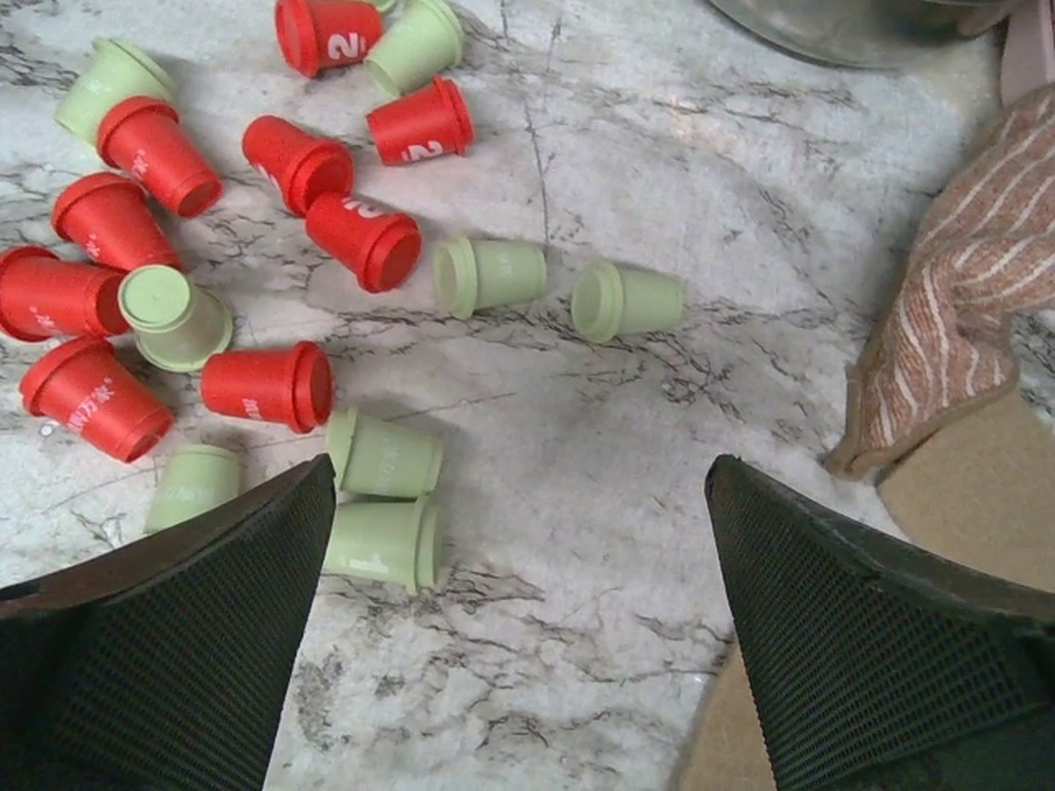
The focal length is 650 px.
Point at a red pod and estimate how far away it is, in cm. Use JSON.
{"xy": [78, 386], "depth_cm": 22.8}
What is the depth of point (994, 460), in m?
0.310
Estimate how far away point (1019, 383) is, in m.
0.337
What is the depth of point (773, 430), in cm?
30.5
